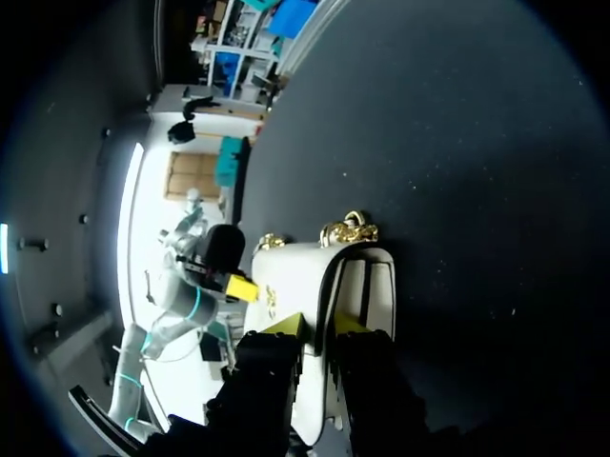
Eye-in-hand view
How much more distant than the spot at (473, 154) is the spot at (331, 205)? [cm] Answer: 11.0
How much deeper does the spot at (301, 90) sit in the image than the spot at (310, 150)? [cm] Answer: 5.7
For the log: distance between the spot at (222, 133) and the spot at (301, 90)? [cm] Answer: 356.4
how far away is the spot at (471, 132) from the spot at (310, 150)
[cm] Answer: 18.6
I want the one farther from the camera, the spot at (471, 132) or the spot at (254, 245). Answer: spot at (254, 245)
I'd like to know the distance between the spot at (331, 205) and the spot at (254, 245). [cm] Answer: 33.8
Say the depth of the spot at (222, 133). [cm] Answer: 300.7
